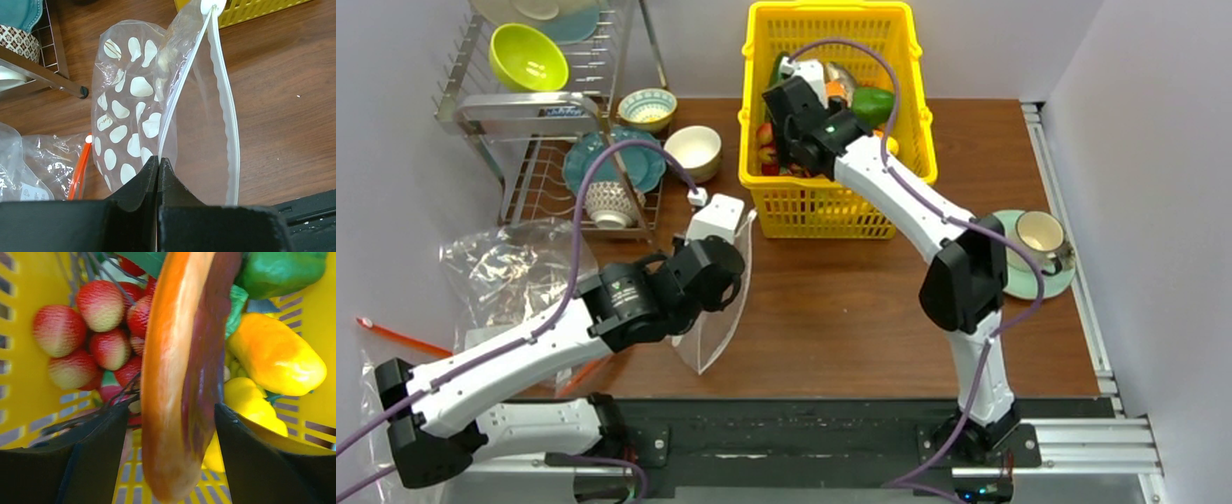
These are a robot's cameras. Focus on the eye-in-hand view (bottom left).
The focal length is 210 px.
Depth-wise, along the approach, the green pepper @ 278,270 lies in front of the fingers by 13.1cm.
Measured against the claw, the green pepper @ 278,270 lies right.
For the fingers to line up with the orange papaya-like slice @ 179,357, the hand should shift 0.5cm right.
